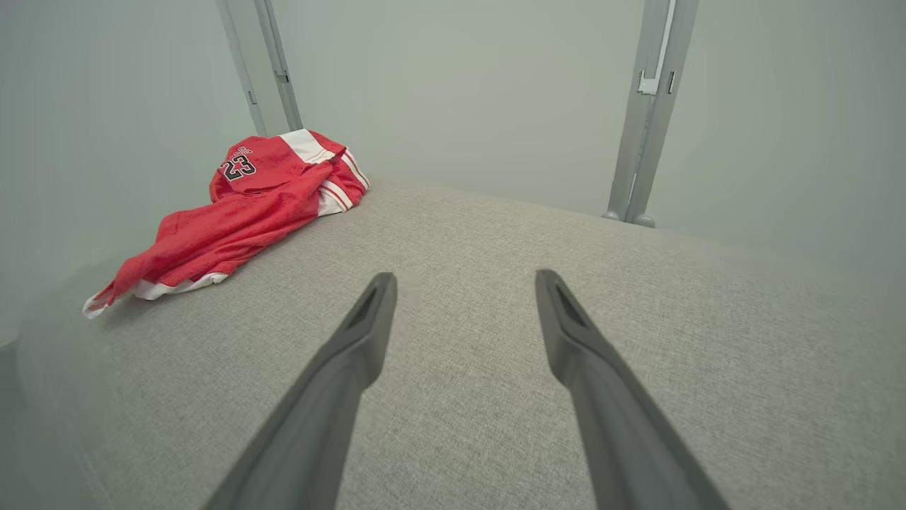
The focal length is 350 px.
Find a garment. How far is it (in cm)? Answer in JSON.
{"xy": [287, 179], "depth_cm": 45.1}
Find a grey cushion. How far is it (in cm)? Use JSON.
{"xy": [759, 342], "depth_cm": 24.1}
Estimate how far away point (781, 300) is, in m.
0.28
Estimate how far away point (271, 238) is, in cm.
38.6
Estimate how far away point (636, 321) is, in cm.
26.1
